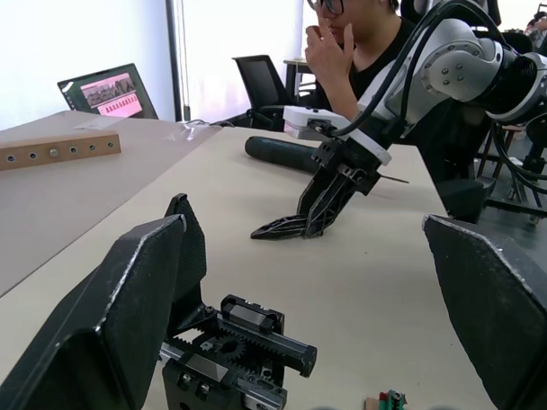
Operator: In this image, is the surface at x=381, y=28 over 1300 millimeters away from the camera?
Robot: No
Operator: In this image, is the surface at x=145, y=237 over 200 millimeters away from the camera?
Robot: No
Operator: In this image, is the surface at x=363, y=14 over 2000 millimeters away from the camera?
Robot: No
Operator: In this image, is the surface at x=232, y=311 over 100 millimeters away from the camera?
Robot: Yes
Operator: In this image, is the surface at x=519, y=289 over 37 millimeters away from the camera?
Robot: Yes
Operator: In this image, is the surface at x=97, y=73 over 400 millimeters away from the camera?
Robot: Yes
